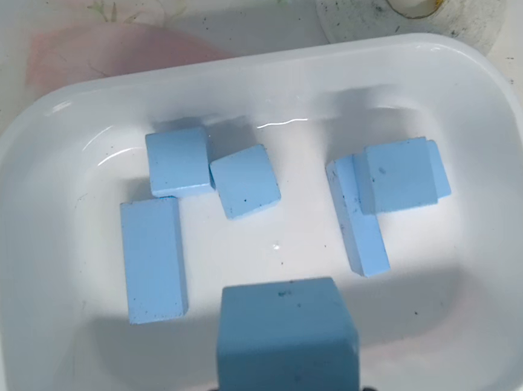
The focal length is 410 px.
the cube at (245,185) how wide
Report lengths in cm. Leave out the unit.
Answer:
3.0
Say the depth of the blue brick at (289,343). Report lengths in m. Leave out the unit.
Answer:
0.083
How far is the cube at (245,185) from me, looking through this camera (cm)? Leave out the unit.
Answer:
20.9
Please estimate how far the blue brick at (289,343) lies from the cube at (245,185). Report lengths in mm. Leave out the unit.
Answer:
130
